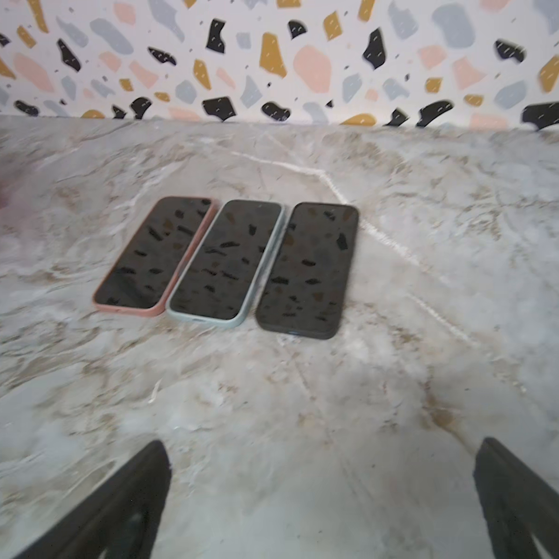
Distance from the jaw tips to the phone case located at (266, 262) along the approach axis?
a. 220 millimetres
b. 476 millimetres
a
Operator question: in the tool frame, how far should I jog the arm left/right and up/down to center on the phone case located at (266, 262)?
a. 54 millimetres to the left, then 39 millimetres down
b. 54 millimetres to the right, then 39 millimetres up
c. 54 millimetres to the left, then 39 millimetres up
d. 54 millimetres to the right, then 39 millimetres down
a
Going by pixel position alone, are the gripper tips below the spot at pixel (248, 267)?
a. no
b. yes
b
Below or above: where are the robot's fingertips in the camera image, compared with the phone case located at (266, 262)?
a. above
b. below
b
